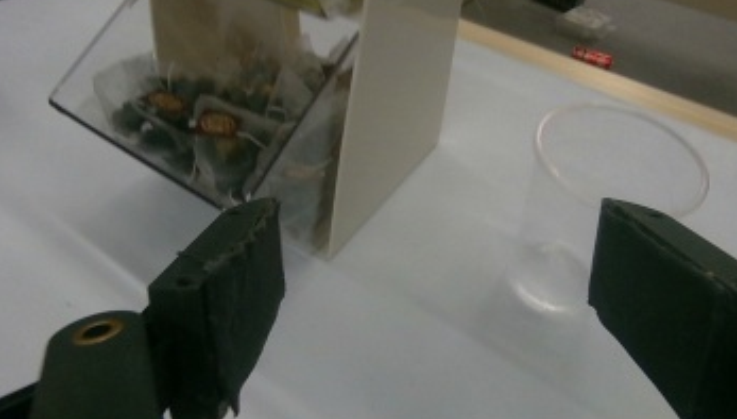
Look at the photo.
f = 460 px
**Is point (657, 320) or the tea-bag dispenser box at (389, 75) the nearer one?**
point (657, 320)

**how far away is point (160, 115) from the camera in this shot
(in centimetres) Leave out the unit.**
22.7

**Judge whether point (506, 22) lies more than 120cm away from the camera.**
yes

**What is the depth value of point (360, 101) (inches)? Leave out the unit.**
8.1

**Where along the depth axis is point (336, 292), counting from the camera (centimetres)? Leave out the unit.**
24.7

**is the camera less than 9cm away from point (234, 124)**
no

